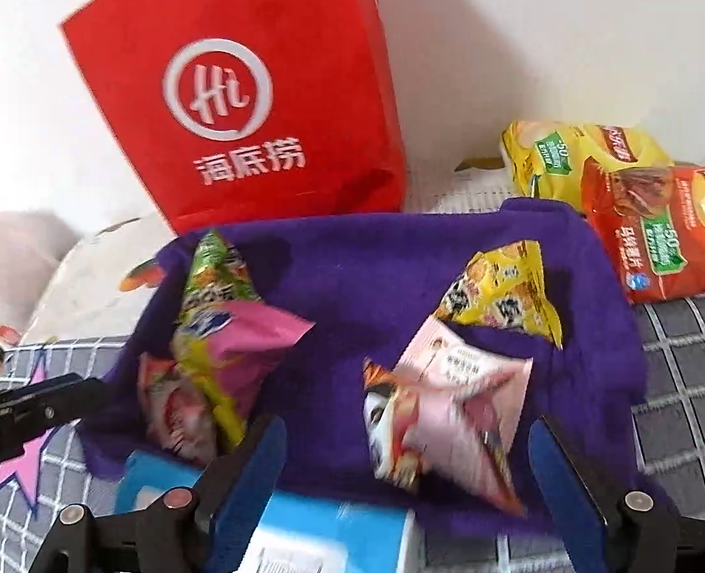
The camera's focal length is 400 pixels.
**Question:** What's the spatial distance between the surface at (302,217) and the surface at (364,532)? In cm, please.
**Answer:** 25.7

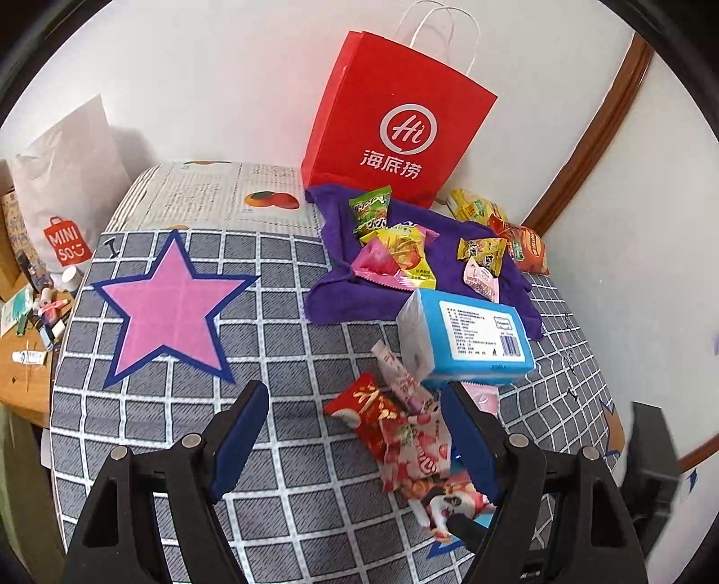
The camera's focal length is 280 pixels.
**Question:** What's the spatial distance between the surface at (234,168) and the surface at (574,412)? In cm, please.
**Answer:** 70.5

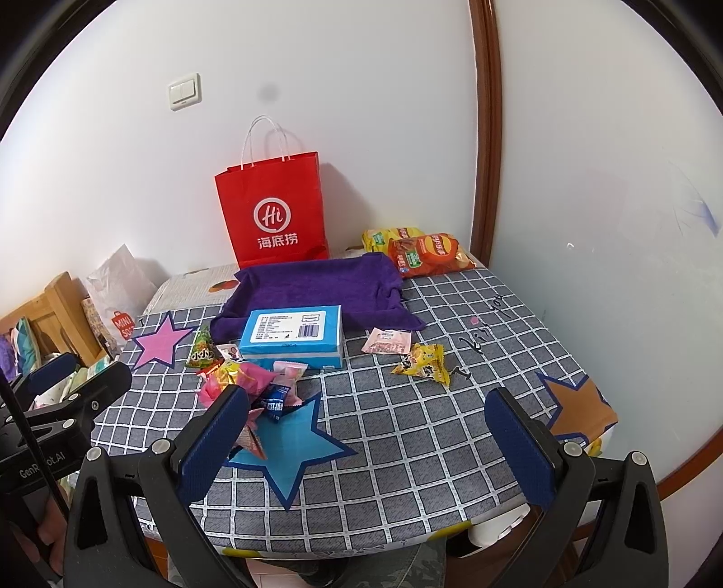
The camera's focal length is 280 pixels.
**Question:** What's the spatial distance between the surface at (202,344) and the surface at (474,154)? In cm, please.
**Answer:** 82.5

